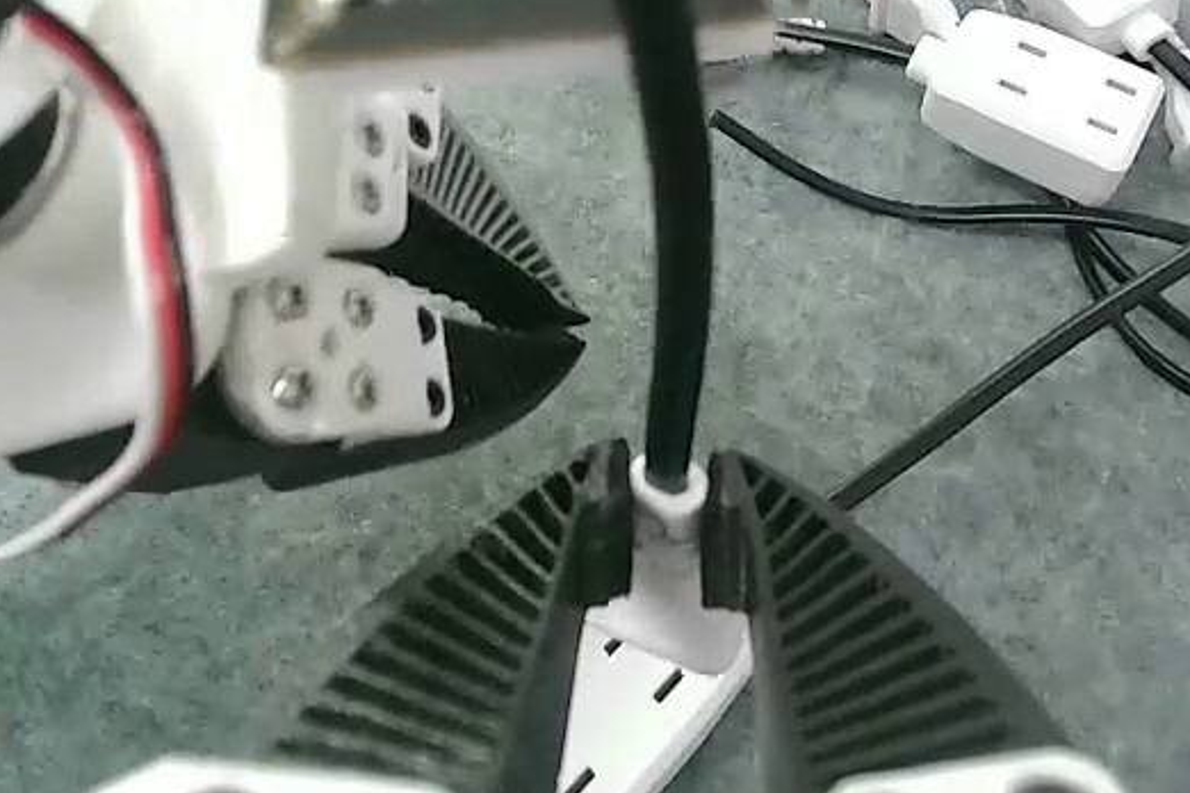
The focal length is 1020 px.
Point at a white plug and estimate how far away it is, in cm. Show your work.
Position in the image: (1040, 103)
Endpoints: (914, 53), (1138, 147)
Span in pixels = sqrt((1138 - 914)^2 + (147 - 53)^2) = 243 px
Physical span ≈ 5.7 cm
Depth = focal length * physical span / span in pixels = 1020 * 5.7 / 243 = 23.9 cm
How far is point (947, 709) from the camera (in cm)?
8.3
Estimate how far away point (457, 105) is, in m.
0.268
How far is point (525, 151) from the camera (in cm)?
26.2
